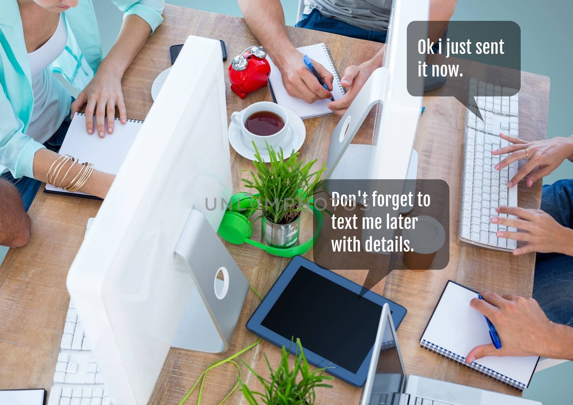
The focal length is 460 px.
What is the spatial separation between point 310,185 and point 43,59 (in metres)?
0.84

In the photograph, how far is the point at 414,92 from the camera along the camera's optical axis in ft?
2.30

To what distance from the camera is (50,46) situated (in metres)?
1.23

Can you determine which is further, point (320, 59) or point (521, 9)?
point (521, 9)

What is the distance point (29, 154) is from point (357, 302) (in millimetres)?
789

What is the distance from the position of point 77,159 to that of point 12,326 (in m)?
0.36

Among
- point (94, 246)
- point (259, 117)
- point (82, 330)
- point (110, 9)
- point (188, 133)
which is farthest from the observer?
point (110, 9)

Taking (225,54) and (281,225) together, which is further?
(225,54)

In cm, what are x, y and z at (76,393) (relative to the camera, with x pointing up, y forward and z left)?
(-32, 78, 35)

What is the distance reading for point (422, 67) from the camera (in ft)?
2.39

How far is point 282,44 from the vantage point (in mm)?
1230

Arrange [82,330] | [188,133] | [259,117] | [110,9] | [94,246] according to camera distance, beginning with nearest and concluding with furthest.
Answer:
1. [94,246]
2. [188,133]
3. [82,330]
4. [259,117]
5. [110,9]

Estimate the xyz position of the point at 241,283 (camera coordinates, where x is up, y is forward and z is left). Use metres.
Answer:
(-0.15, 0.84, 0.08)

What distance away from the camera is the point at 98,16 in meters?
2.45

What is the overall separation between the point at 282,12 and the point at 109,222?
1053mm

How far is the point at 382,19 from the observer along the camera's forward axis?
1.53 meters

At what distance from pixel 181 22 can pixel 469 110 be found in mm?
831

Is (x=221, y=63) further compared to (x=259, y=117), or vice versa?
(x=259, y=117)

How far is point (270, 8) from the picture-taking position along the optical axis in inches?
50.5

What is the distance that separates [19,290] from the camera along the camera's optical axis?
886mm

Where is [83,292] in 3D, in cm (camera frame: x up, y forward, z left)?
(-9, 44, 19)

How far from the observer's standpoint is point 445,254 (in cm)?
95

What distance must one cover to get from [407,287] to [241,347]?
0.34 meters
